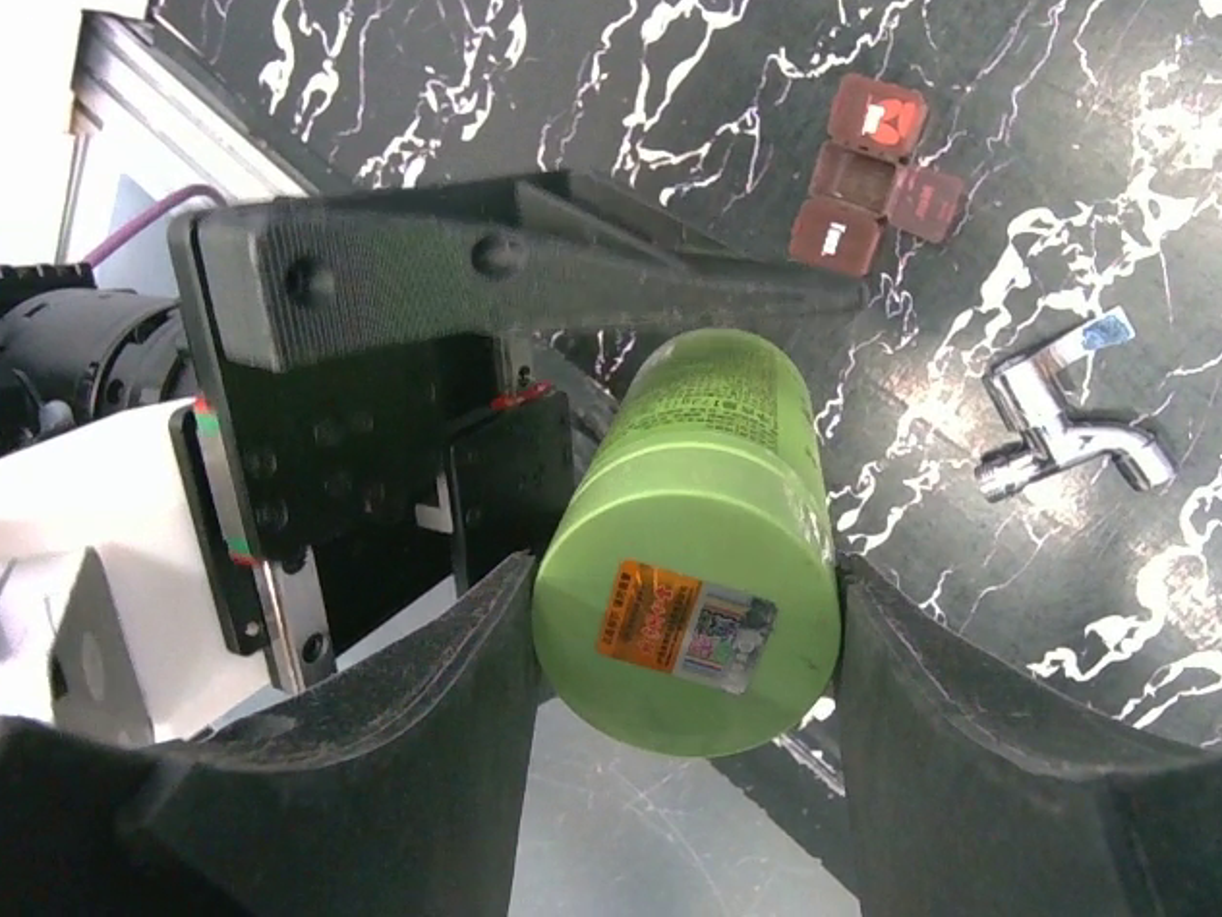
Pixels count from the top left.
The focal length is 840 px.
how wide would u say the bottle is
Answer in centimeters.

4.5

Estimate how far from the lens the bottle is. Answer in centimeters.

13.0

